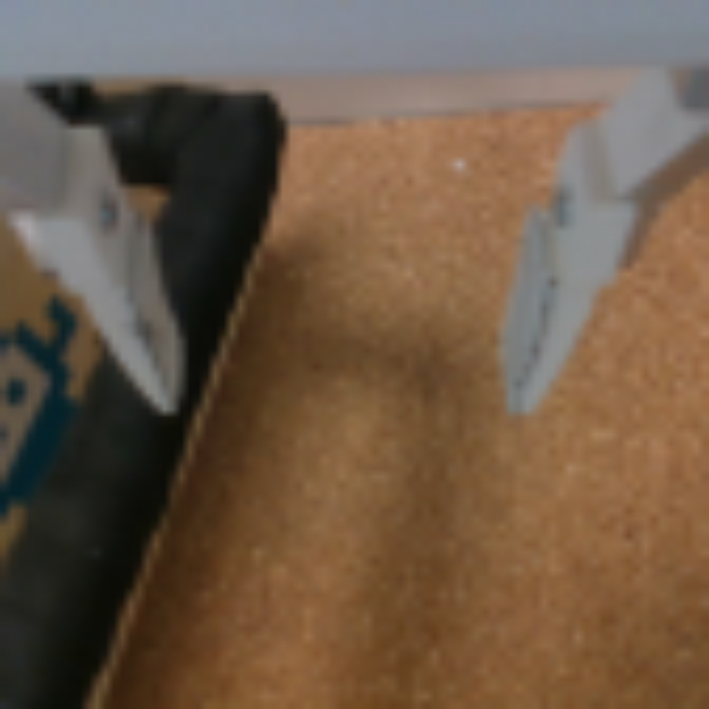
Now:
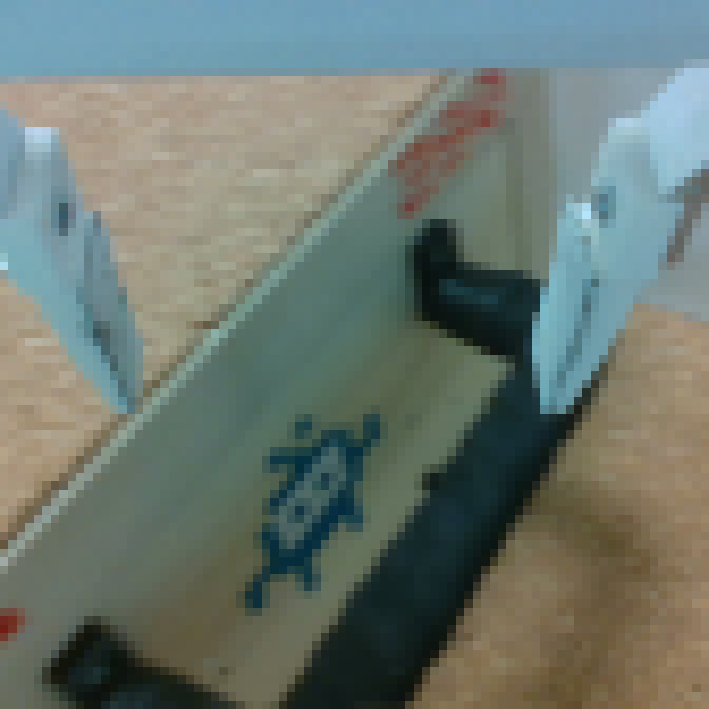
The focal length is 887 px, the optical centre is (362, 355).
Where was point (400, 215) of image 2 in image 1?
out of view
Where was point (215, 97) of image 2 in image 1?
out of view
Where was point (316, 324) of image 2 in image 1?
out of view
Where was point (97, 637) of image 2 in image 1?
out of view
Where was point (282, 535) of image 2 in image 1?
out of view
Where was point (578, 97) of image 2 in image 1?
out of view
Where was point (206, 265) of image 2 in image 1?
out of view
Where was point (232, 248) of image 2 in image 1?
out of view
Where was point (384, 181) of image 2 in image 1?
out of view
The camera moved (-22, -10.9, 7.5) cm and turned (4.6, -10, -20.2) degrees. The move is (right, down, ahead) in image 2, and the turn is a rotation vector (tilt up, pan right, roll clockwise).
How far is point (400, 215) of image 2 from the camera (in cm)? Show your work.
Same point in image 1: out of view, so can't triangulate
Estimated depth ~ 31.7 cm
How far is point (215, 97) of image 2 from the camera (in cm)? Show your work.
Same point in image 1: out of view, so can't triangulate
Estimated depth ~ 33.2 cm
